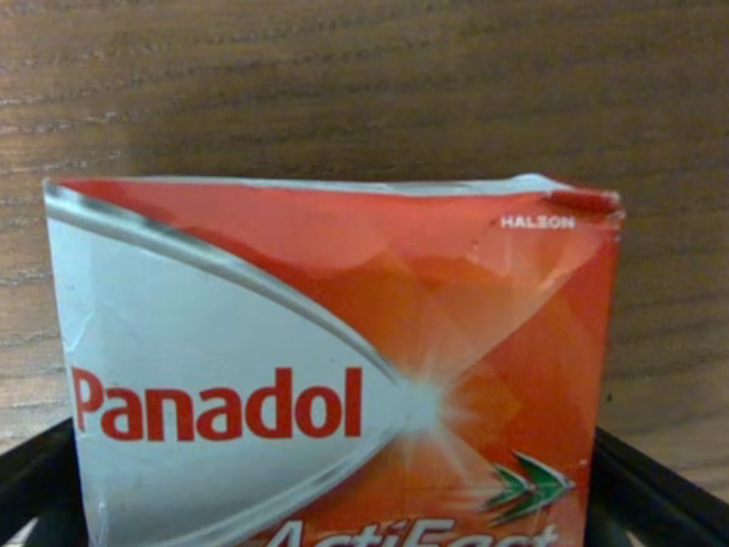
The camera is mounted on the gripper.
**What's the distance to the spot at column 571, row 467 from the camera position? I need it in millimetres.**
66 mm

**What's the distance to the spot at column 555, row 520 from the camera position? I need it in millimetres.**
67 mm

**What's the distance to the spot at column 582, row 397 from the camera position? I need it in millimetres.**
64 mm

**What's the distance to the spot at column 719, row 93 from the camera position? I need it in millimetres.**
92 mm

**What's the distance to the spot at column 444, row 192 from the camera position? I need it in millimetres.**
62 mm

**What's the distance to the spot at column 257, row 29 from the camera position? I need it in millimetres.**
85 mm

